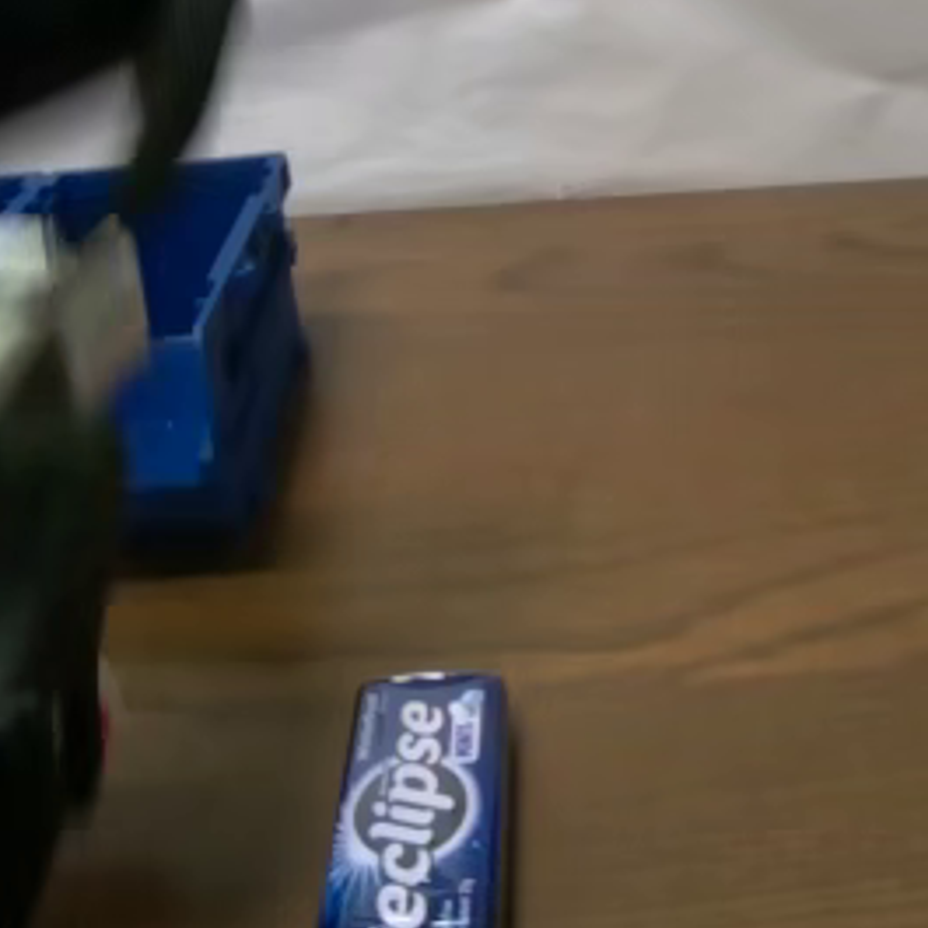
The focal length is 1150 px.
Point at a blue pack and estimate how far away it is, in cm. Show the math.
Pixel: (421, 824)
Edge pixels: (337, 817), (505, 821)
Span in the image = √((505 − 337)² + (821 − 817)²) = 168 px
True span ≈ 3.8 cm
Distance = focal length × true span ÷ span in the image = 1150 × 3.8 ÷ 168 = 26.0 cm
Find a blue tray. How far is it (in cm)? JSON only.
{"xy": [204, 397], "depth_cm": 35.3}
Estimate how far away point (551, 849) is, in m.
0.28
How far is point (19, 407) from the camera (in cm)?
21.2
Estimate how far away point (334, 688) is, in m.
0.33
